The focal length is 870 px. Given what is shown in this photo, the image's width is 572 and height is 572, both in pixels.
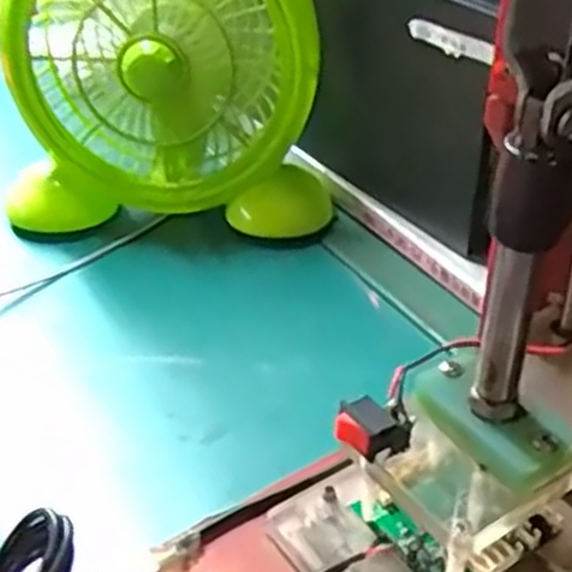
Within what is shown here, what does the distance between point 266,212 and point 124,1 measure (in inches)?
8.95

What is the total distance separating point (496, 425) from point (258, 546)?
4.44 inches

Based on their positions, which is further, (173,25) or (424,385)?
(173,25)

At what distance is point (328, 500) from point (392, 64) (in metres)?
0.479

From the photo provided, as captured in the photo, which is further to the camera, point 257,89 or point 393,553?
point 257,89

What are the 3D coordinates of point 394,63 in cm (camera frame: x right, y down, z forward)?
(9.2, -18.8, 73.1)

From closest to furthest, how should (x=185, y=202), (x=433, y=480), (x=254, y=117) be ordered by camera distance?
(x=433, y=480), (x=185, y=202), (x=254, y=117)

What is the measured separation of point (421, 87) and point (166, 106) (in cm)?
22.2

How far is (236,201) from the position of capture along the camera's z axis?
71.6 cm

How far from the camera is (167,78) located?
0.651 m

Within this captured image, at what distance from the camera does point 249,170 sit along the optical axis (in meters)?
0.694

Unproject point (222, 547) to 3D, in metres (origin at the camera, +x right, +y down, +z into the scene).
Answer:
(-0.025, 0.105, 0.354)

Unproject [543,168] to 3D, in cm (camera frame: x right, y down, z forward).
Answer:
(7.5, -3.4, 25.0)

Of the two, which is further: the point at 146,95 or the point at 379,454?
the point at 146,95

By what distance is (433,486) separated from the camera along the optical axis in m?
0.349

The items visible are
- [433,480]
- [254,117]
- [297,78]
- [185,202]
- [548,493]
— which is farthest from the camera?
[254,117]

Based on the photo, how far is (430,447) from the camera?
34.7cm

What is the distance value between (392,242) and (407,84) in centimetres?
15.4

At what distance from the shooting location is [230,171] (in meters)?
0.693

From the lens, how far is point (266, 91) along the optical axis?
775mm

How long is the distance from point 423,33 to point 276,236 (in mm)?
209

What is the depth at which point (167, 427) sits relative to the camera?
0.629 metres

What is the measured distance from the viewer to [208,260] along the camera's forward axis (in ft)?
2.290
